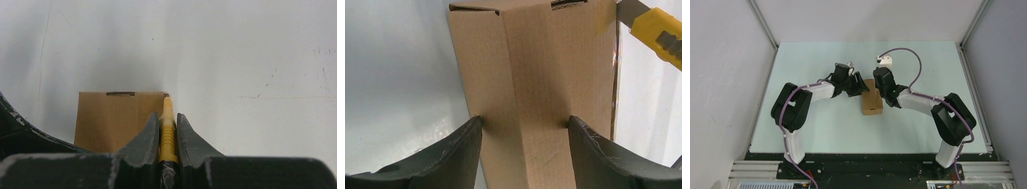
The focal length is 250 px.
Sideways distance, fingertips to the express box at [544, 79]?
Right by 1.0 centimetres

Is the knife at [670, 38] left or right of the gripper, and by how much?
Right by 8.1 centimetres

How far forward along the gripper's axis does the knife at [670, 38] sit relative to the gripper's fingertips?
Approx. 2.5 centimetres

